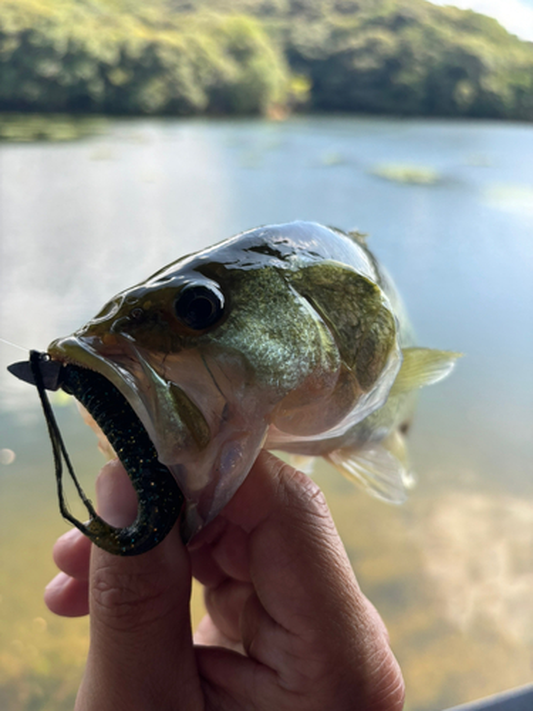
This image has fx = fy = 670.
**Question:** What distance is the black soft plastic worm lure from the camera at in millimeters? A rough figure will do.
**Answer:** As far as I can tell, the black soft plastic worm lure is 161 millimetres from the camera.

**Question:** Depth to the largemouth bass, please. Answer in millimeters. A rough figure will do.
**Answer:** From the lens, the largemouth bass is about 161 millimetres away.

